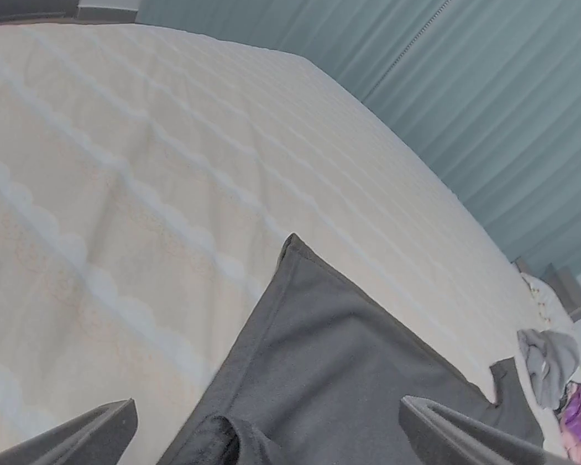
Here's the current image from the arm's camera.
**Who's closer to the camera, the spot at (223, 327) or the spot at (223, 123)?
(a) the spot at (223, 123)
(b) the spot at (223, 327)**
b

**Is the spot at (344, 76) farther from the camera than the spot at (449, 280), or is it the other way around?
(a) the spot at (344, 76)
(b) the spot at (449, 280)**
a

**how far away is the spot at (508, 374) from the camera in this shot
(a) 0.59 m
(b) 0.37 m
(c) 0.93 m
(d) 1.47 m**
b

